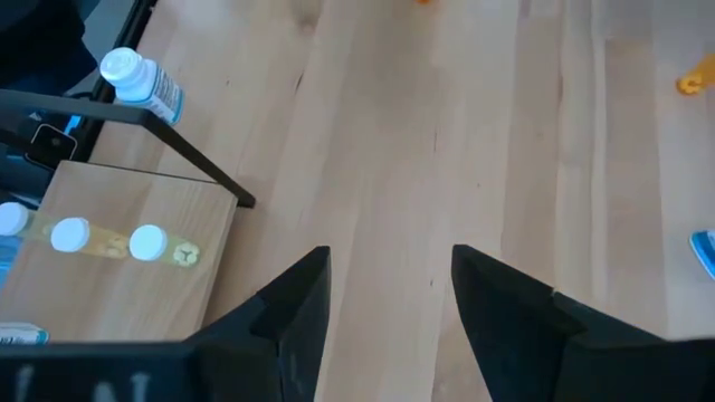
Given the small white bottle @ x=148, y=89 and the white cap @ x=150, y=239, the farther one from the lens is the small white bottle.
The white cap @ x=150, y=239 is roughly three centimetres across.
